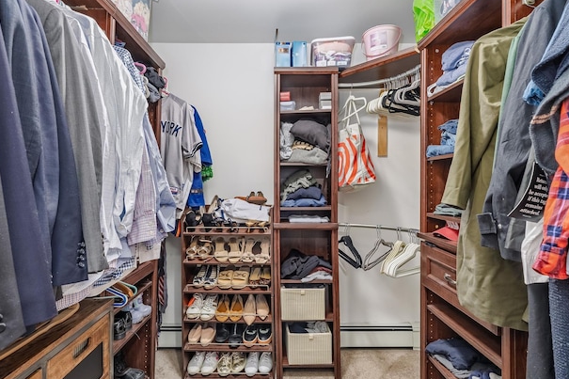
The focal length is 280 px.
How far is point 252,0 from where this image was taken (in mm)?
1699

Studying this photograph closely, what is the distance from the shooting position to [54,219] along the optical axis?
0.60 metres

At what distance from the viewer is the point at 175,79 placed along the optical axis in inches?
83.8

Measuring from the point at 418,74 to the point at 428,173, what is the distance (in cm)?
65

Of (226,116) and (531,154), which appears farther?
(226,116)

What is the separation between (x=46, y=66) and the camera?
62 cm

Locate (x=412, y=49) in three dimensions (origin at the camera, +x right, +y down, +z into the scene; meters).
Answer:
(0.71, -0.78, 1.56)

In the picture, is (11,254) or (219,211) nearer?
(11,254)

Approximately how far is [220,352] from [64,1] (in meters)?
2.06

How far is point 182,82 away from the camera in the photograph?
213 cm

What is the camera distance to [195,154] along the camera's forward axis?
1.85 meters

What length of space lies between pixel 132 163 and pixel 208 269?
118 centimetres

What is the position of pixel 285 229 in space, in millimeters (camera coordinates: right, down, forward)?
(4, 288, 1963)

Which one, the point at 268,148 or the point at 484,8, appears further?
the point at 268,148

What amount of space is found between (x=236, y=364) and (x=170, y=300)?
2.32 ft

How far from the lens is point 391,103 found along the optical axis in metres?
1.69

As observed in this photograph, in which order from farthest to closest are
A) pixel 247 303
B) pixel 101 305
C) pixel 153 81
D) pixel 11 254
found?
pixel 247 303, pixel 153 81, pixel 101 305, pixel 11 254

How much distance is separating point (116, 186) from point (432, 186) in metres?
1.36

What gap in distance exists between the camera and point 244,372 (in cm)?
176

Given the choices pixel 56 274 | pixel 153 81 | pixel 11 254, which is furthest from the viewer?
pixel 153 81

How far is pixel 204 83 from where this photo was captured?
2.13 m

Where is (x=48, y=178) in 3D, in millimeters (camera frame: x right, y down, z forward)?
(-513, -25, 589)

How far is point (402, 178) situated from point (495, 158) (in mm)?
1421
